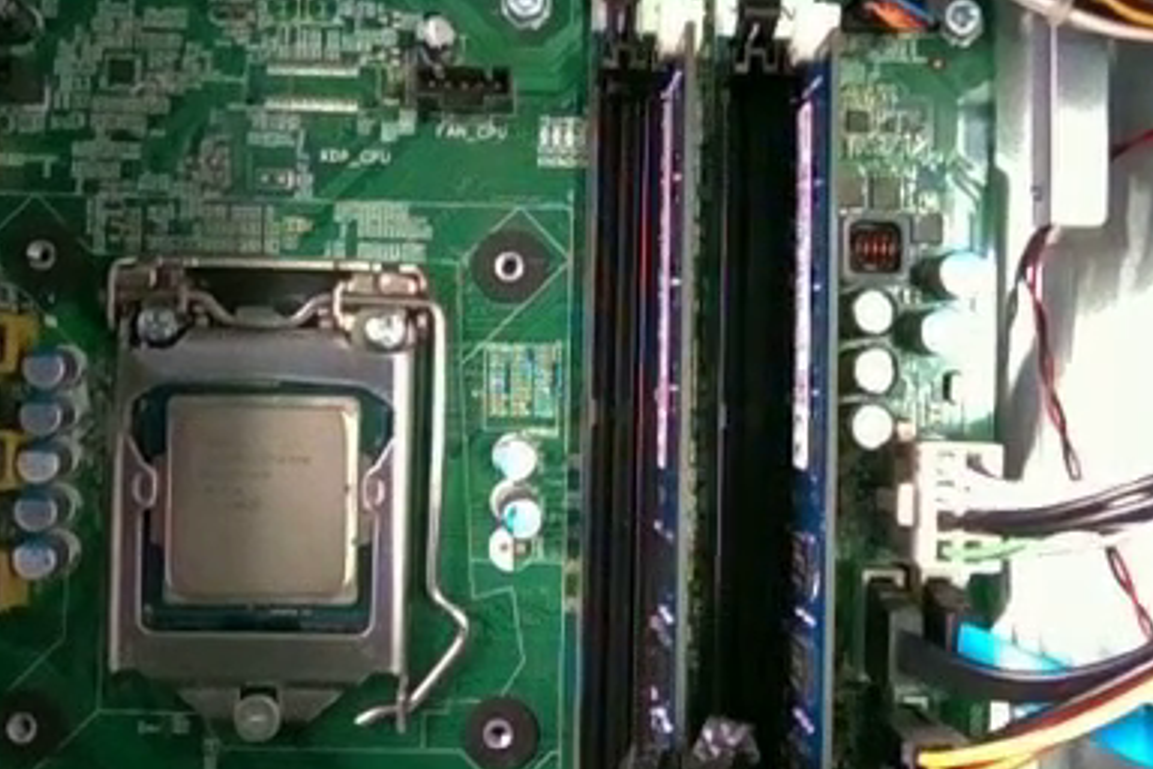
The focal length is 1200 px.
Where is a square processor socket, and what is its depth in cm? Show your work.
Position in the image: (265, 467)
Edges: (261, 395), (261, 605)
Apparent span = 605 − 395 = 210 px
Actual span ≈ 3.3 cm
Depth = focal length × actual span ÷ apparent span = 1200 × 3.3 ÷ 210 = 18.9 cm
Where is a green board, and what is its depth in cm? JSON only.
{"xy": [226, 112], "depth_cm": 19.3}
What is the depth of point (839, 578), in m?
0.191
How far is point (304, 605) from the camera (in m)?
0.185
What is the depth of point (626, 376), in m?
0.191
